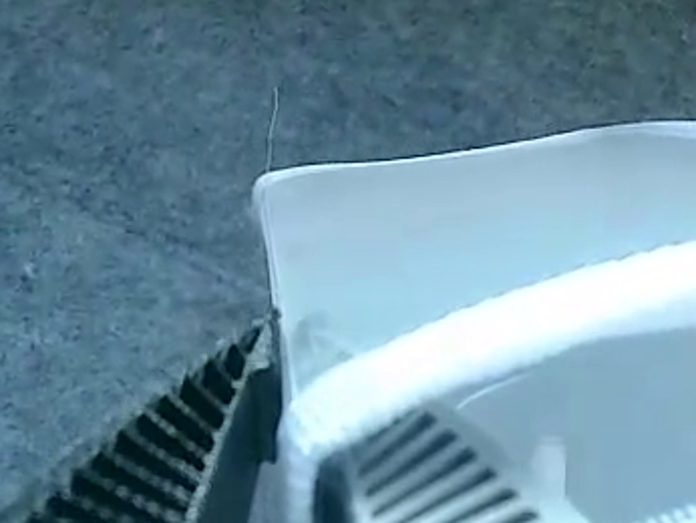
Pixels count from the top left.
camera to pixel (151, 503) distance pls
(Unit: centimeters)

9.5 centimeters.

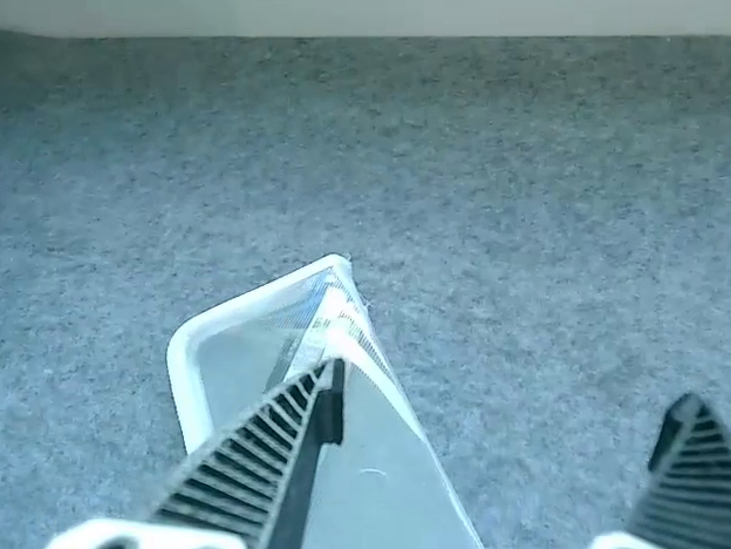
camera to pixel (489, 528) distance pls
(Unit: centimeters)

26.0 centimeters.

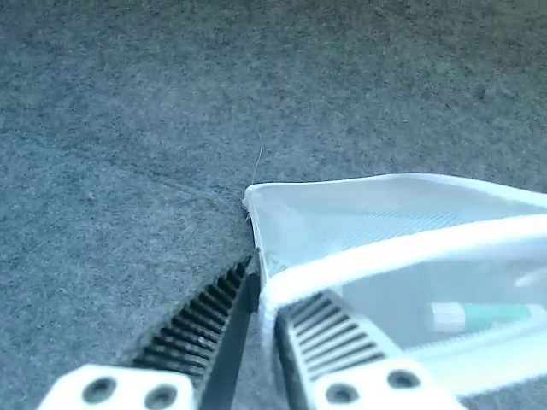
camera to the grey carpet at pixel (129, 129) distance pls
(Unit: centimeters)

31.6 centimeters.

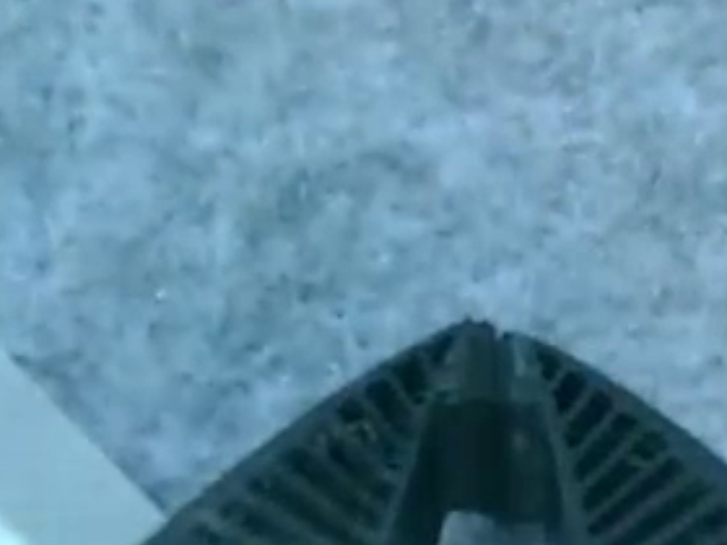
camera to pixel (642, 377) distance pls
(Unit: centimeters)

13.5 centimeters.

